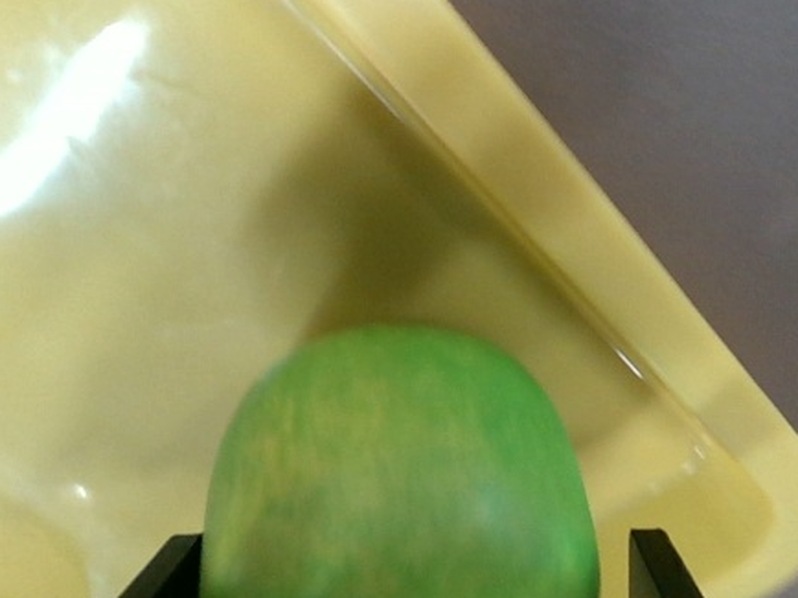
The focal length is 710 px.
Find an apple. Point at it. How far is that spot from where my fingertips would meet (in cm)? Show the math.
Where the fingertips would meet: at (420, 545), depth ~ 16.4 cm
Apple: at (399, 525), depth ~ 11.6 cm
Forward = object depth - fingertip depth = 11.6 - 16.4 = -4.8 cm
Right of the fingertips ~ 0.0 cm
Down from the fingertips ~ -2.1 cm
Straight-line distance = sqrt(forward**2 + right**2 + down**2) = sqrt((-4.8)**2 + 0.0**2 + (-2.1)**2) = 5.2 cm
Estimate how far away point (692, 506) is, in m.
0.200
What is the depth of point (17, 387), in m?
0.173
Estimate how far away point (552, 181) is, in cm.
11.4
